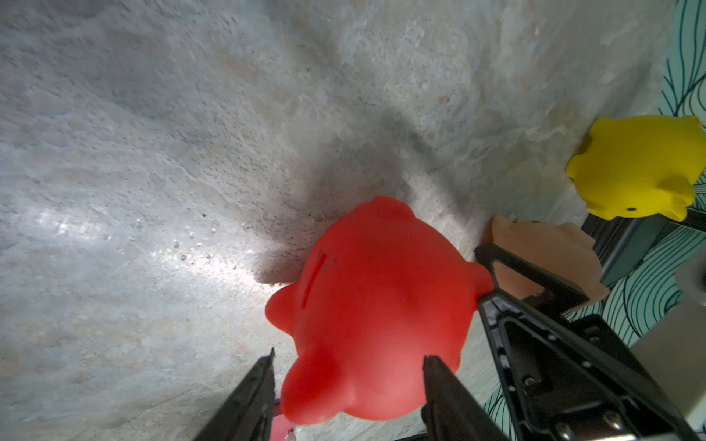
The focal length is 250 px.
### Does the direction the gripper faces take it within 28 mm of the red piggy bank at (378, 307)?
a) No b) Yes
b)

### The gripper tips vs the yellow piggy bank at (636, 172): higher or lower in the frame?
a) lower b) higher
a)

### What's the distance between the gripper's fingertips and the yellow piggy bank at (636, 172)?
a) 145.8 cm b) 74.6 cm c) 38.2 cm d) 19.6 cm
c)

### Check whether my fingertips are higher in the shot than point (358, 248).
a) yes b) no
b)

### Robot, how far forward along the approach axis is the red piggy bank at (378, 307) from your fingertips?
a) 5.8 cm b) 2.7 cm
b)

